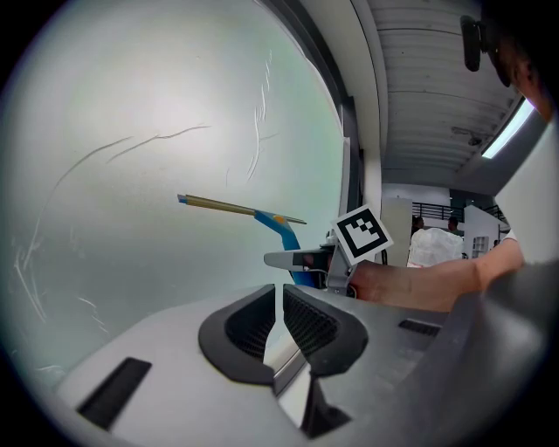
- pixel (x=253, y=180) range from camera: 24.7 cm.
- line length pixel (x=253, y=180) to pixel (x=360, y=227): 19.9 cm.
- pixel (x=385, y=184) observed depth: 259.8 cm.
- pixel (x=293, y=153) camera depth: 34.4 cm.
